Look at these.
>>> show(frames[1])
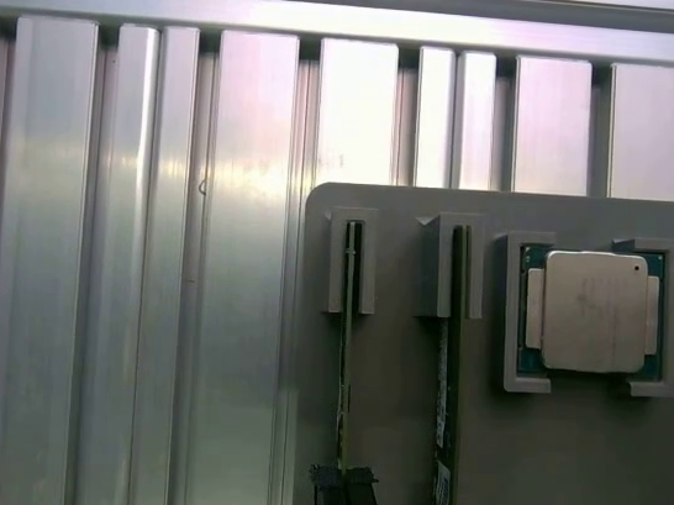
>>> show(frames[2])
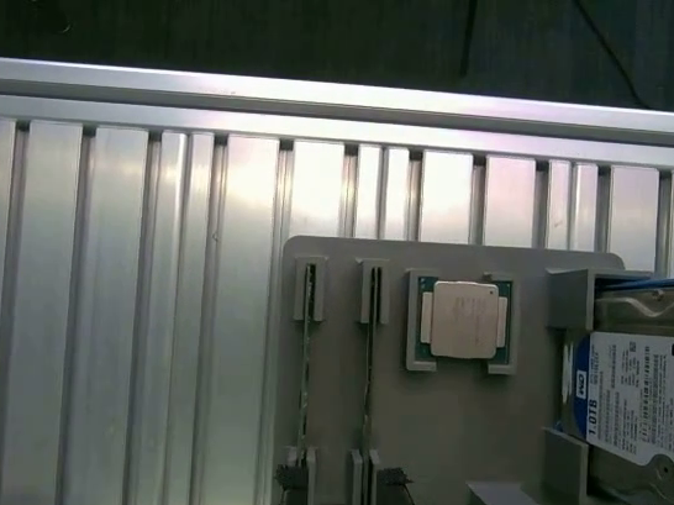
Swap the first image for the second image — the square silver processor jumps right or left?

left

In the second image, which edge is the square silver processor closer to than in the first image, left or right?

left

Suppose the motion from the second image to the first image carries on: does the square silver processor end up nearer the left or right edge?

right

